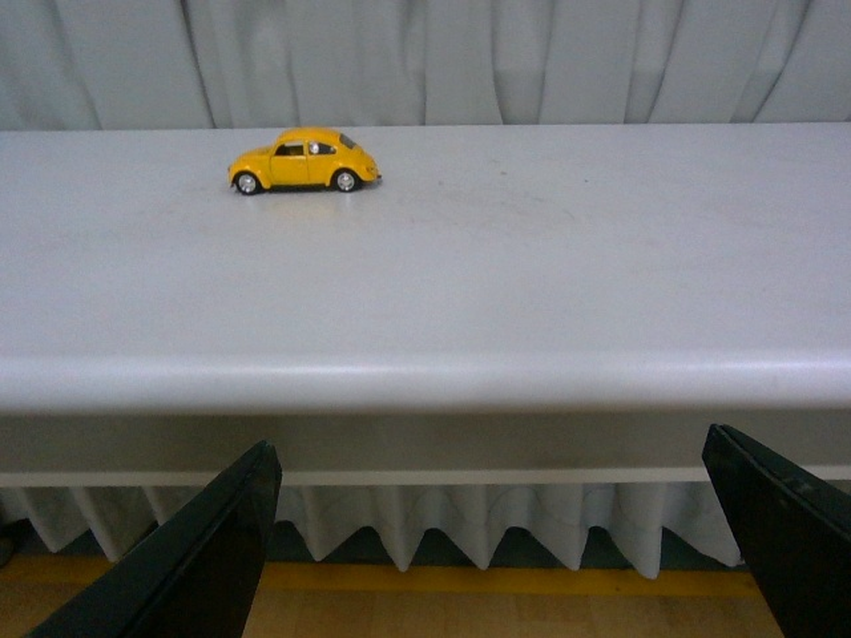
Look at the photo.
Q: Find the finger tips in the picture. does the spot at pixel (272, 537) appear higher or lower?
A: lower
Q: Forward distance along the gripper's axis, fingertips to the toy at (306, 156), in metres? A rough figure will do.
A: 0.37 metres
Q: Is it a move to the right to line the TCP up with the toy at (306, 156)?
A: no
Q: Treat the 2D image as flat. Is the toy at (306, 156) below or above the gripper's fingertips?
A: above
